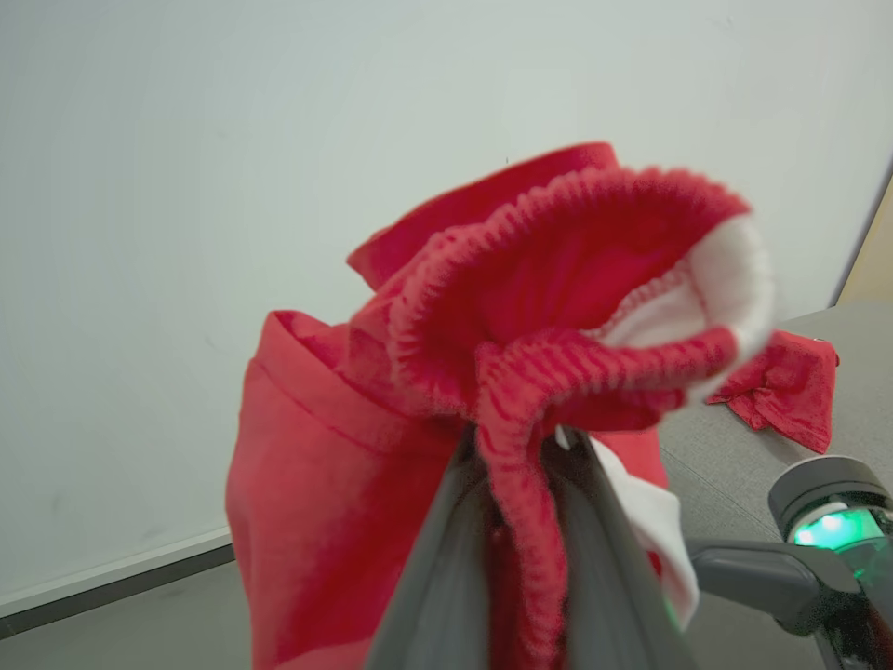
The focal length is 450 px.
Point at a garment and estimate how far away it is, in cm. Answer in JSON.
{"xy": [778, 392], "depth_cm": 54.1}
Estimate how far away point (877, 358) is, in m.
0.705
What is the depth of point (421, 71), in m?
0.552
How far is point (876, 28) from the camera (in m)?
1.004
